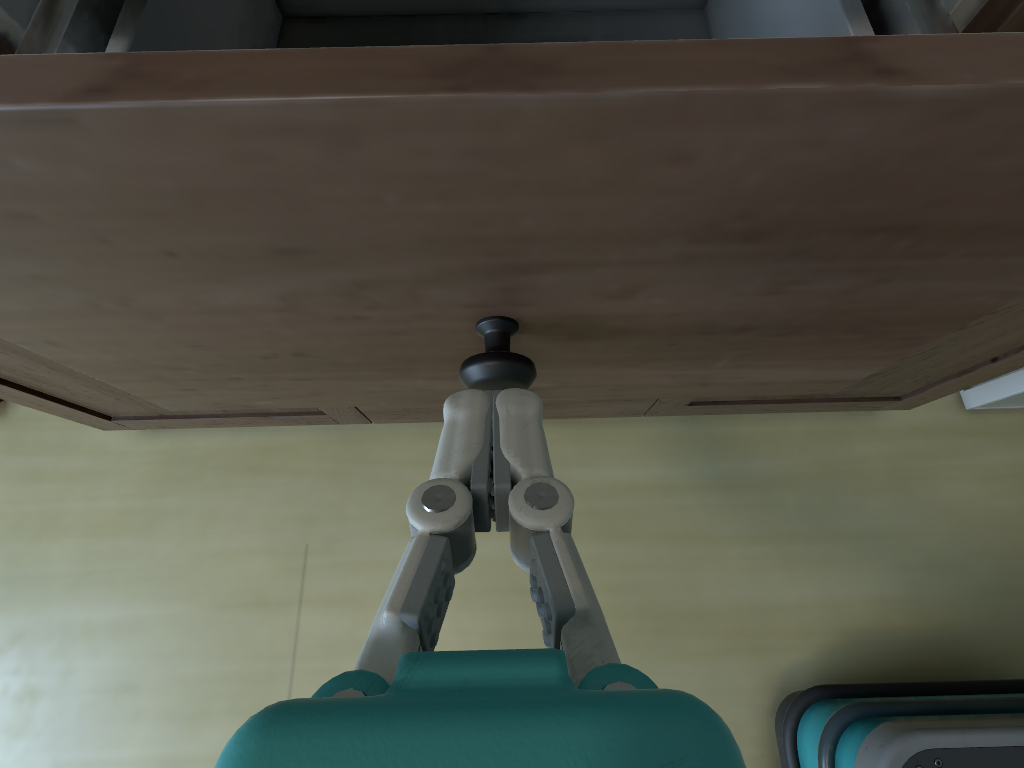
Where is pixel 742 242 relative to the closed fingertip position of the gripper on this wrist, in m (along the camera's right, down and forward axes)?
(0.084, -0.062, 0.045)

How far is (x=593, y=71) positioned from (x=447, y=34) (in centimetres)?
38.1

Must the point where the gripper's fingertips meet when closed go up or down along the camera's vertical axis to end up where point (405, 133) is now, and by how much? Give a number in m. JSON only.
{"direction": "up", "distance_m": 0.076}

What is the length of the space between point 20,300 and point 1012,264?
385 millimetres

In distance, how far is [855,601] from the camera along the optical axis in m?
0.779

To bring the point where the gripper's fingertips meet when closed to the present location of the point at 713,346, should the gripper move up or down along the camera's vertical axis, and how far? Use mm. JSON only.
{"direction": "up", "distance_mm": 33}

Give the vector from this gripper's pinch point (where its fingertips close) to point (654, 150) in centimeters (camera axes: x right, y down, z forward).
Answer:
(4.2, -7.5, 0.7)

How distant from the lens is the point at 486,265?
0.173 metres

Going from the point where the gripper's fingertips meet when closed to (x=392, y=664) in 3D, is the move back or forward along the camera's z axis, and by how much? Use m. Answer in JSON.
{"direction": "back", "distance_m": 0.047}

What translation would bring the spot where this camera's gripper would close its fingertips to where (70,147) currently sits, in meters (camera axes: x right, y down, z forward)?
(-0.107, -0.073, 0.001)

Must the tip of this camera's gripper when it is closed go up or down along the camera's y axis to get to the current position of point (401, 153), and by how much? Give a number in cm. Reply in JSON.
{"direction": "up", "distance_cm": 7.4}

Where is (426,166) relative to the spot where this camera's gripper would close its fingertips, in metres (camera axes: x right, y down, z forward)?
(-0.019, -0.073, 0.010)

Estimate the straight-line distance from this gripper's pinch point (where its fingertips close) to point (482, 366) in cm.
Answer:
7.9

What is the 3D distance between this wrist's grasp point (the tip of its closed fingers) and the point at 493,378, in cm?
7.9

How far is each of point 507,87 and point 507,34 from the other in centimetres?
37.8

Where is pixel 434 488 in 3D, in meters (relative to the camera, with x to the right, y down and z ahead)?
(-0.015, 0.021, 0.094)

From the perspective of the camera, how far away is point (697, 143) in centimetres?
12.4

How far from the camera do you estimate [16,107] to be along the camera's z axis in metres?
0.110

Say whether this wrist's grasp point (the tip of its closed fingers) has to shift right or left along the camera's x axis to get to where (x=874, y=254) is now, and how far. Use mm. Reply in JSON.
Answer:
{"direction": "right", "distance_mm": 136}

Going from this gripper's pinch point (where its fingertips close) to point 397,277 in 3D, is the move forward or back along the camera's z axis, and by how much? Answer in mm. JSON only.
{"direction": "forward", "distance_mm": 60}
